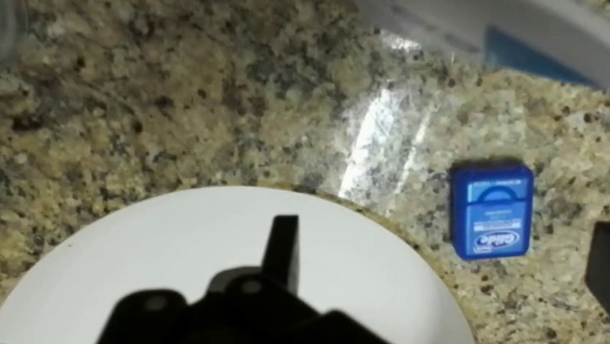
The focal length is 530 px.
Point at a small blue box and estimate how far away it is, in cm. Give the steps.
Location: (491, 188)
Endpoints: (492, 165), (492, 257)
Size in the image = 257 - 165 = 92 px
Real size ≈ 5.1 cm
Distance from the camera = focal length × real size / size in the image = 530 × 5.1 / 92 = 29.4 cm
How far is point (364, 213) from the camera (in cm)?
29.8
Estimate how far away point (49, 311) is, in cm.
32.7
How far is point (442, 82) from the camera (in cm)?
27.3
